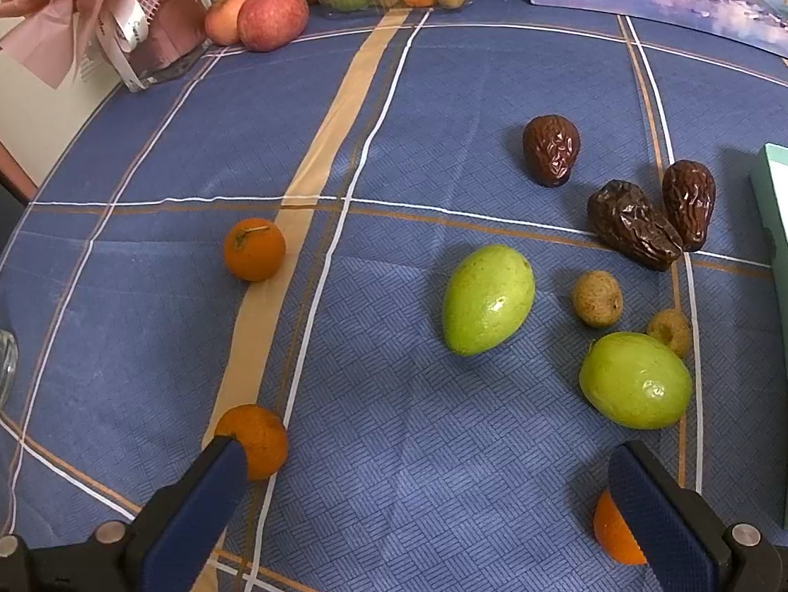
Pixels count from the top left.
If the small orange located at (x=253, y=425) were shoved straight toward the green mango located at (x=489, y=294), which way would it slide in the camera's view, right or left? right
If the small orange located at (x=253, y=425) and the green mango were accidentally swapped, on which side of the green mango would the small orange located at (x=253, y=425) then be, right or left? right
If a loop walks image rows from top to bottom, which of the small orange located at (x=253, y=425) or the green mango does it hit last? the small orange
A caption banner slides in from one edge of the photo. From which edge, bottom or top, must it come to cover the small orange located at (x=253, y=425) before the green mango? bottom
